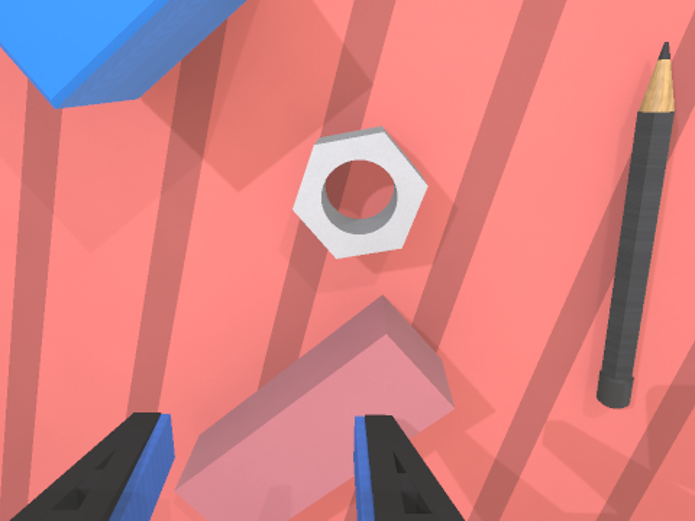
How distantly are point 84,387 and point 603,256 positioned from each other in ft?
0.58

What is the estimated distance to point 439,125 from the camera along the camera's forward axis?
0.516 feet

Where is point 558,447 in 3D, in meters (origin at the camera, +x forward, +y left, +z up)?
(0.192, -0.073, -0.065)

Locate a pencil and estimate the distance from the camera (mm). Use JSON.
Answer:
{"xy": [637, 235], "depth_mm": 157}

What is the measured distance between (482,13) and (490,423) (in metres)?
0.13

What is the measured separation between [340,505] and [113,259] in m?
0.12

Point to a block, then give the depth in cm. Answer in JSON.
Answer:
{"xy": [314, 420], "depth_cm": 15.8}

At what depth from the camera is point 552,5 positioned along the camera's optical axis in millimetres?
147

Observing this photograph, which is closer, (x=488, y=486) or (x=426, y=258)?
(x=426, y=258)

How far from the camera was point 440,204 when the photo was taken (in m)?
0.17

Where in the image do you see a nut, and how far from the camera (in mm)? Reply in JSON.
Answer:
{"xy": [372, 227], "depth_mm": 154}

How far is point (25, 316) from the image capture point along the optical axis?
0.18 m

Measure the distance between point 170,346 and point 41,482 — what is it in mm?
82

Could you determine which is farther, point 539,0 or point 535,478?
point 535,478

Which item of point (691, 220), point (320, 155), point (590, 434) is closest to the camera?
point (320, 155)

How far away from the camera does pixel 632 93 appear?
0.15 metres

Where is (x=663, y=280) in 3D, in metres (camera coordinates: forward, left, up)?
(0.171, -0.096, -0.006)

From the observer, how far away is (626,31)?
14.8cm

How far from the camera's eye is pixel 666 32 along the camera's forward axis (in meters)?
0.15

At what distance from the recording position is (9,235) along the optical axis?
17.2cm
